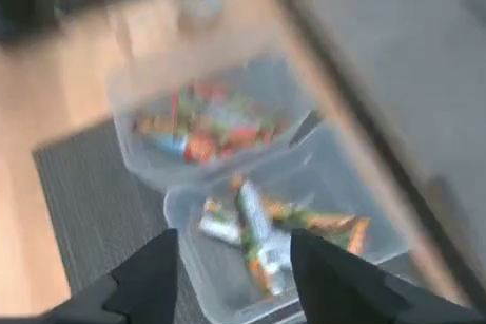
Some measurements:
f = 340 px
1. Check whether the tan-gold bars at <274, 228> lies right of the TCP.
Yes
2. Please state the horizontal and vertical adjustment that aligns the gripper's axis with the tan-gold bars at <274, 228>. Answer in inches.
Go 2.4 in to the right and 4.2 in down.
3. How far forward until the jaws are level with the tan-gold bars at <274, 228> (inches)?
8.6 in ahead.
